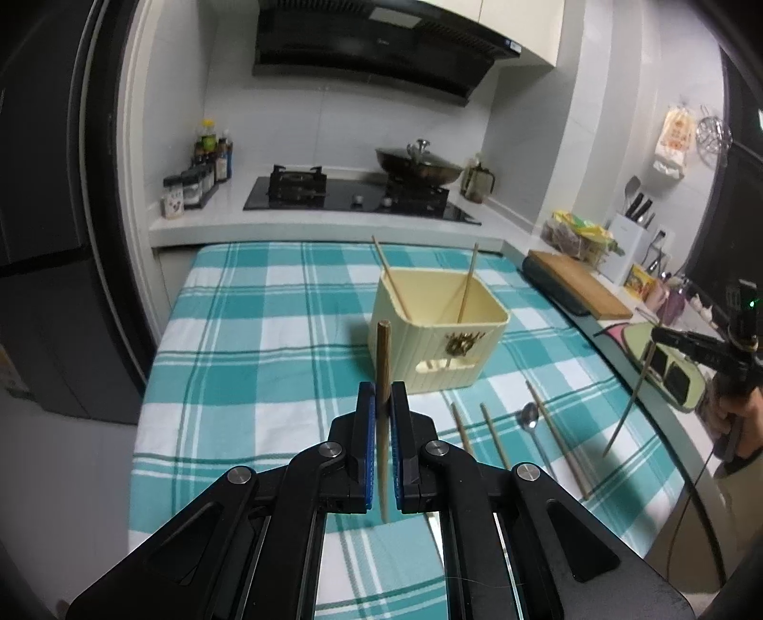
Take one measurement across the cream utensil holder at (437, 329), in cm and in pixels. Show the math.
Real span ≈ 18.1 cm
Edges: (433, 391), (443, 269)
Apparent span = √((443 − 433)² + (391 − 269)²) = 122 px
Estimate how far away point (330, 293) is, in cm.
55.2
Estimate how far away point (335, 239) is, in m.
0.712
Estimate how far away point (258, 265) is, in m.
0.584
